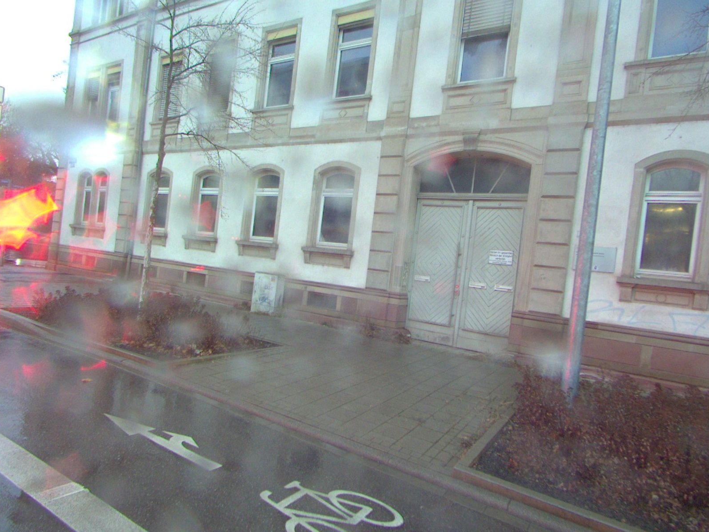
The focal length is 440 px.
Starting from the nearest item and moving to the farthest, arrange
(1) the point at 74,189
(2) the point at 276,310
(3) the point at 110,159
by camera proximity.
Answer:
(2) the point at 276,310, (3) the point at 110,159, (1) the point at 74,189

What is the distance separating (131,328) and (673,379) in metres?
8.83

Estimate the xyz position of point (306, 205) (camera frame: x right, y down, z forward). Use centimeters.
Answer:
(-126, -151, 1142)

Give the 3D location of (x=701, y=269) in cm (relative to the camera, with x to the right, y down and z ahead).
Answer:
(565, 5, 718)

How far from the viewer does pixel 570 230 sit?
808 cm

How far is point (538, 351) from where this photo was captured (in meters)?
8.18

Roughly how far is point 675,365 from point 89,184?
17.5 metres

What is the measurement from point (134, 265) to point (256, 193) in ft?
18.9

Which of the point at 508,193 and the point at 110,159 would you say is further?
the point at 110,159

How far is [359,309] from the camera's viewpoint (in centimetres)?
1031

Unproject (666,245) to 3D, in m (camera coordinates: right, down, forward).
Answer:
(5.36, -0.33, 7.59)

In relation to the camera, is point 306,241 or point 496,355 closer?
point 496,355

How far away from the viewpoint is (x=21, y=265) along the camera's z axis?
48.0 ft

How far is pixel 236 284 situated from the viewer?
12.5 meters

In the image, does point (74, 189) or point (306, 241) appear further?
point (74, 189)

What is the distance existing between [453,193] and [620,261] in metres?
3.55

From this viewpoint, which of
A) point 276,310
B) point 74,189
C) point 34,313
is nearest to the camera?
point 34,313

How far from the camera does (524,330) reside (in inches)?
329

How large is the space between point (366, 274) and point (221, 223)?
5222 millimetres

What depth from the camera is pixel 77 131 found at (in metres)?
17.1

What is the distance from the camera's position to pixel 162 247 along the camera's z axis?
14398 mm

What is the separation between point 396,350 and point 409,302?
1351 mm

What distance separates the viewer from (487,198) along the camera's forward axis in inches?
372
